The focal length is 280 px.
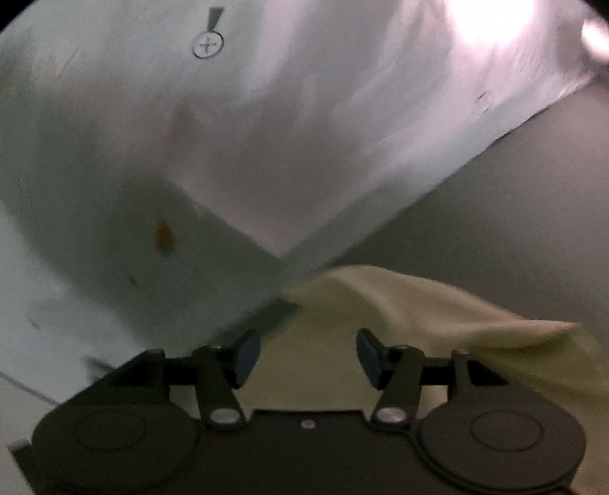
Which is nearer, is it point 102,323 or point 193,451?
point 193,451

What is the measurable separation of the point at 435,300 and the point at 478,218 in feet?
0.327

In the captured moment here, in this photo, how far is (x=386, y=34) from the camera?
20.0 centimetres

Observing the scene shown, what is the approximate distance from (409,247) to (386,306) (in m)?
0.076

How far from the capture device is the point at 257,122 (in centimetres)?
25.2

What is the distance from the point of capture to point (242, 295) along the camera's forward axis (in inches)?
16.90

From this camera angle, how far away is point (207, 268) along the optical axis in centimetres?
38.7

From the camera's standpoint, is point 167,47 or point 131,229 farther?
point 131,229

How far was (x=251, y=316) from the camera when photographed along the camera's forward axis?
41.5cm

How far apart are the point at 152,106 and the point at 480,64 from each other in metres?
0.360

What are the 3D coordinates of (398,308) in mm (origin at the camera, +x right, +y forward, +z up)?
(79, 244, -41)

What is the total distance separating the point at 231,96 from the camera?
227 mm

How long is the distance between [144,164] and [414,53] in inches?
12.24

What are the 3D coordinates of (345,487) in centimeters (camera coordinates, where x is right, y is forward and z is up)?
(0.6, 3.7, -3.8)

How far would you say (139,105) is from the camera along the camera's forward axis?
211 millimetres

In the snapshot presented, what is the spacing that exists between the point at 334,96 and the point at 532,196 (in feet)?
0.723

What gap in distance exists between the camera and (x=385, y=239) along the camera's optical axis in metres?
0.317

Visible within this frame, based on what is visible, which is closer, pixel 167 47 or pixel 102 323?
pixel 167 47

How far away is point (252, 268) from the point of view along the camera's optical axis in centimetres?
39.5

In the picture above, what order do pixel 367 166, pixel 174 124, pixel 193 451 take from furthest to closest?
pixel 367 166
pixel 174 124
pixel 193 451

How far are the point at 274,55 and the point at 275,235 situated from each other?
0.712 feet

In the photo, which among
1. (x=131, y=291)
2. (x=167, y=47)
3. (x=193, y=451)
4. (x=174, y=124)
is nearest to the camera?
(x=193, y=451)

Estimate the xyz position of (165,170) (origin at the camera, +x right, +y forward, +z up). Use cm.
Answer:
(-15.9, 27.1, 10.1)
